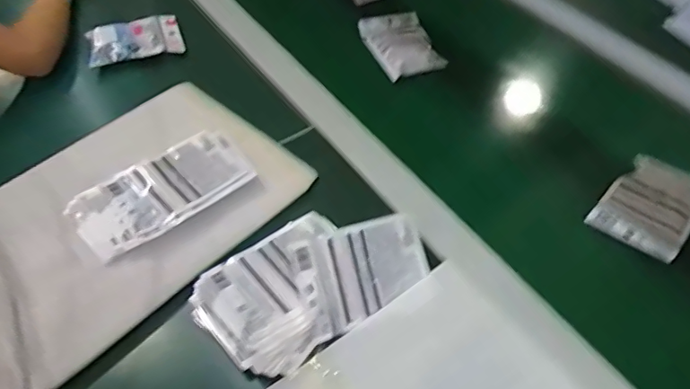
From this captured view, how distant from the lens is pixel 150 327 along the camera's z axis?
52.1cm

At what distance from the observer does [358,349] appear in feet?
1.639

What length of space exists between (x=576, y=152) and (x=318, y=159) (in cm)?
37.3

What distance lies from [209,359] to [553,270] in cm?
51.0

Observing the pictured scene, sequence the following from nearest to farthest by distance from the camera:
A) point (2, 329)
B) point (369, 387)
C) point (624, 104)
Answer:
point (369, 387)
point (2, 329)
point (624, 104)

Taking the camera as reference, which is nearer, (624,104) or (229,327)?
(229,327)

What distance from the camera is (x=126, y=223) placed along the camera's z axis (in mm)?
569

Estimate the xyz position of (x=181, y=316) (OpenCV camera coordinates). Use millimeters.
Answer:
(-163, 122, 531)

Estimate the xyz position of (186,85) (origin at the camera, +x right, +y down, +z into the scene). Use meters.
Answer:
(-0.219, -0.150, 0.730)

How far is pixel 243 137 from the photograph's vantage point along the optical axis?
25.75 inches

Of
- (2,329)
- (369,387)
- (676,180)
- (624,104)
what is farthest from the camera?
(624,104)

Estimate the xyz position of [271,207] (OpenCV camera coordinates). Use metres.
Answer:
(-0.083, 0.014, 0.595)

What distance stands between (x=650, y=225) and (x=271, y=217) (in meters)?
0.430

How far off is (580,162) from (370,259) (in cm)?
39.0

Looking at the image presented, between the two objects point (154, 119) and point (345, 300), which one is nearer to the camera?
point (345, 300)

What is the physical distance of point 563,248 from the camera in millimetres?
763

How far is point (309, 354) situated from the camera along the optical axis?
48.9 cm

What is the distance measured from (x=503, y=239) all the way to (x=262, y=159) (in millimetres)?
394

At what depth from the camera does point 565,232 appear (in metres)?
0.760

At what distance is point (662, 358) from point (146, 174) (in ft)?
2.386

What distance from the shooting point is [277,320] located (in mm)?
485

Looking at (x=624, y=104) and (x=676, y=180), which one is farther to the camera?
(x=624, y=104)

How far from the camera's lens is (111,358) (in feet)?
1.629
